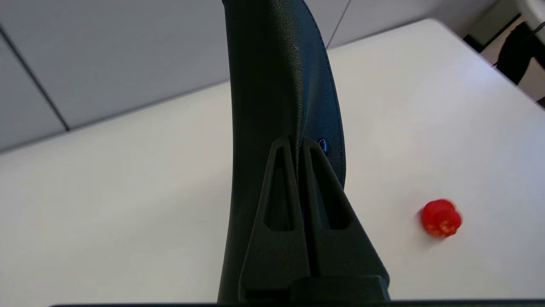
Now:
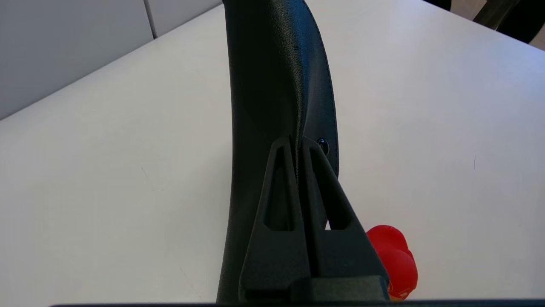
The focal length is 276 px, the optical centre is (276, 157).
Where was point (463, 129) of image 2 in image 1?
[504, 172]
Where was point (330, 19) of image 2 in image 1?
[434, 70]
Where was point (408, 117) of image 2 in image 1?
[470, 152]
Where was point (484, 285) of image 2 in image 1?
[489, 254]
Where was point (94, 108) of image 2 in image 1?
hidden
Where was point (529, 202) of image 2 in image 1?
[533, 227]
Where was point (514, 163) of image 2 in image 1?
[531, 203]
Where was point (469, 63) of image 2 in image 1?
[524, 132]
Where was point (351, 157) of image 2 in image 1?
[430, 163]
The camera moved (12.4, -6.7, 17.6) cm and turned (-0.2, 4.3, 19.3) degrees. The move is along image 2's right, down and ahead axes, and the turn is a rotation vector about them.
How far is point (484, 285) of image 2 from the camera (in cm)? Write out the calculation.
Same point in image 1: (489, 254)
Lens distortion: small
Corrected for the turn = (489, 254) rotated by (0.2, -4.3, -19.3) degrees = (476, 179)
Parallax in y = 179 − 285 = -106 px
Pixels from centre = 179 − 157 = 22 px
Depth = (focal length × move down − pixels from centre × move ahead) / parallax = (276 × (-6.7) − 22 × 17.6) / (-106) = (-1849.2 − 387.2) / (-106) = -2236.4 / (-106) = 21.1 cm
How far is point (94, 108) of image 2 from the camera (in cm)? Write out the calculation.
Same point in image 1: hidden, so can't triangulate
Estimated depth ≈ 26.0 cm
